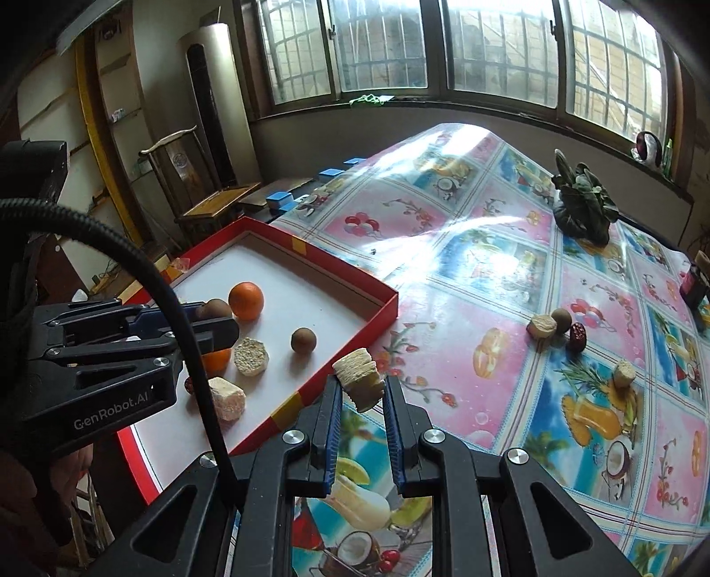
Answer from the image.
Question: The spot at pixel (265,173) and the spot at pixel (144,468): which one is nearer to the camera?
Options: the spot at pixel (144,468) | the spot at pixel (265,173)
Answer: the spot at pixel (144,468)

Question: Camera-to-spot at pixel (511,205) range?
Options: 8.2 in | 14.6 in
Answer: 14.6 in

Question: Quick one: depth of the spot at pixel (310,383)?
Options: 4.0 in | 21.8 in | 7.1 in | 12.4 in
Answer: 7.1 in

